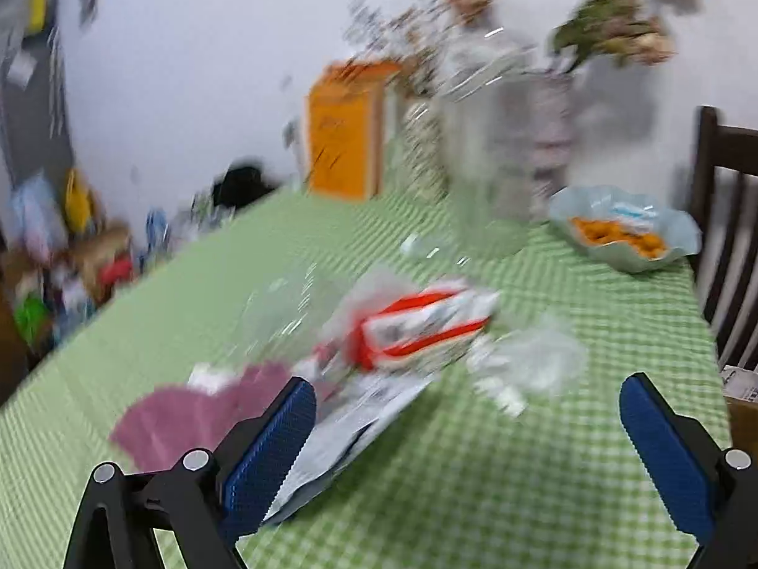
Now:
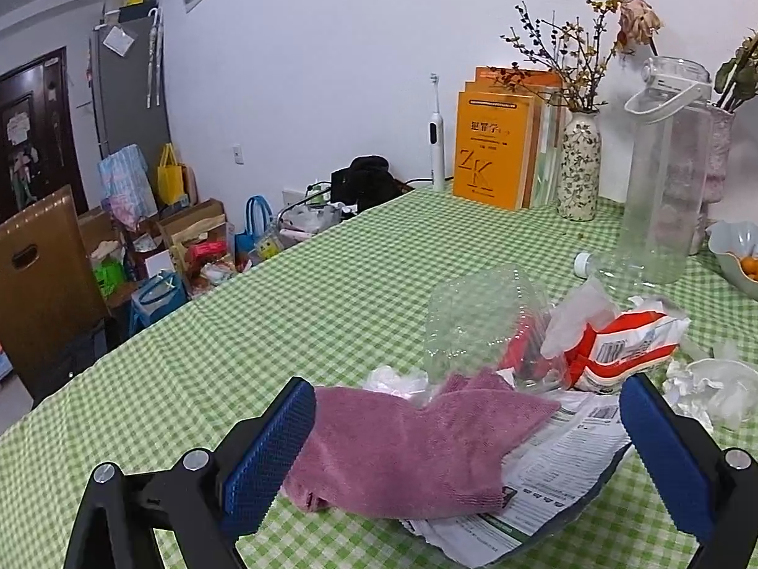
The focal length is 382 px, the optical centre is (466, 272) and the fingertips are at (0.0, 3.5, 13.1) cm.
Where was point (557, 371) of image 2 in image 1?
[343, 356]
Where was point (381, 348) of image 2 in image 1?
[233, 349]
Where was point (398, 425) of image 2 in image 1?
[198, 415]
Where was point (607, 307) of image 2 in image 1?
[382, 291]
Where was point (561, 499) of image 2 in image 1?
[313, 472]
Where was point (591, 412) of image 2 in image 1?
[372, 393]
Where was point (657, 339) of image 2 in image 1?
[455, 317]
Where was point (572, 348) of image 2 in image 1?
[349, 333]
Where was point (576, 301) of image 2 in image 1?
[357, 287]
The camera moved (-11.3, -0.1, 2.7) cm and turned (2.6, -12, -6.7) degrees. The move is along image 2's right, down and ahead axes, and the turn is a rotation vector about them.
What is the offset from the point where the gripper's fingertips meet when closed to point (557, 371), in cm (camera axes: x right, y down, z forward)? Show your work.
In image 1: (343, 356)
Lens distortion: too large to triangulate
Depth by eye ≈ 27.8 cm
Right of the camera ≈ 6.9 cm
Down from the camera ≈ 7.5 cm
From the fingertips = (right, down, depth) − fingertips = (6.9, 7.5, 27.8) − (0.0, 3.5, 13.1) = (6.9, 4.0, 14.7) cm
Between the fingers? no
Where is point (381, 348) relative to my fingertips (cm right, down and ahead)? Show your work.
In image 1: (233, 349)
Lens distortion: too large to triangulate
Depth by eye ≈ 36.7 cm
Right of the camera ≈ -8.4 cm
Down from the camera ≈ 7.5 cm
From the fingertips = (right, down, depth) − fingertips = (-8.4, 7.5, 36.7) − (0.0, 3.5, 13.1) = (-8.4, 4.0, 23.6) cm
Between the fingers? no
